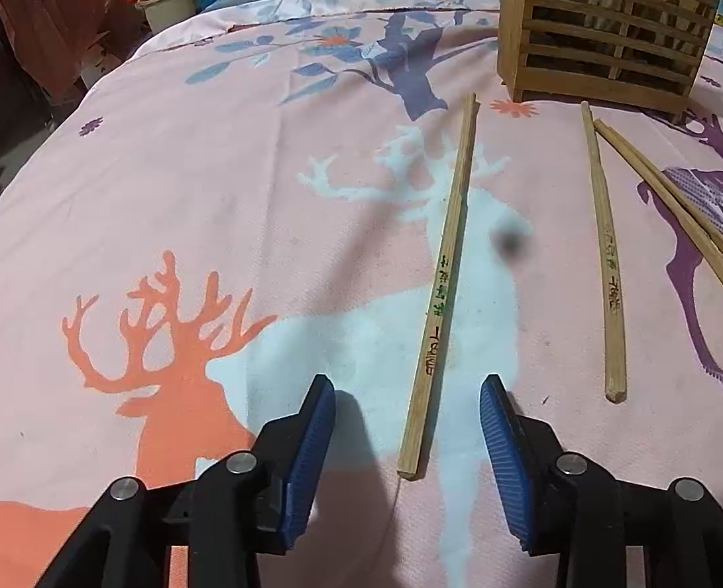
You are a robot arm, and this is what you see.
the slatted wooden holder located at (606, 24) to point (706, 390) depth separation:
0.069 m
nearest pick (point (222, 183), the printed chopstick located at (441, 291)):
The printed chopstick located at (441, 291)
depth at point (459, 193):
0.178 m
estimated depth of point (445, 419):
0.121 m
